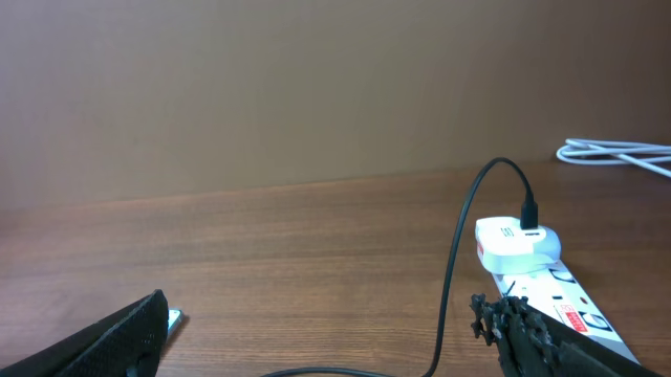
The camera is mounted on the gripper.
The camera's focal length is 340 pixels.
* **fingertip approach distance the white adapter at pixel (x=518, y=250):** 0.19 metres
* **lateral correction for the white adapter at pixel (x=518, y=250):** right
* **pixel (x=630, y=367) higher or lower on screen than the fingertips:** lower
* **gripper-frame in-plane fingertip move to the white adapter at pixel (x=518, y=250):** right 0.17 metres / down 0.11 metres
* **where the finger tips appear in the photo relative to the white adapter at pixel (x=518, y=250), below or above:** below
